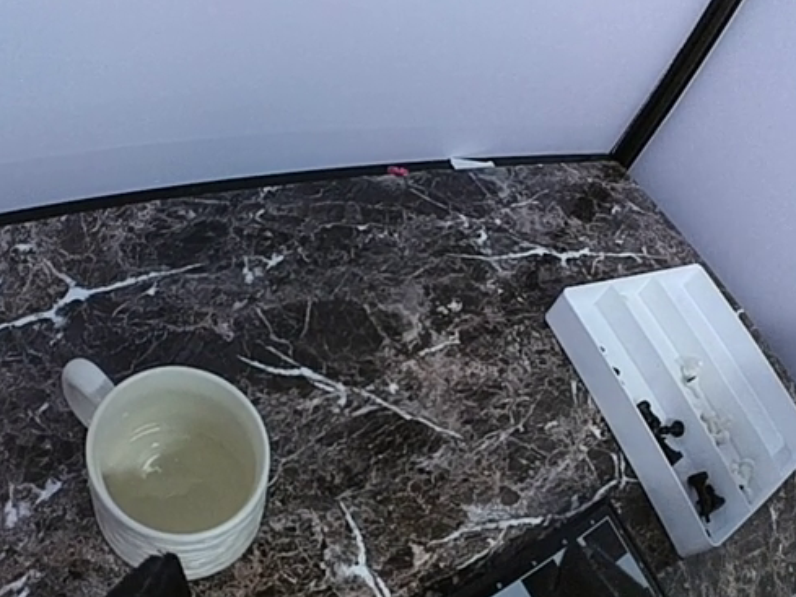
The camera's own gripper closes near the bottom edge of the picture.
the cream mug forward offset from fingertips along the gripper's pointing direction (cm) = 18
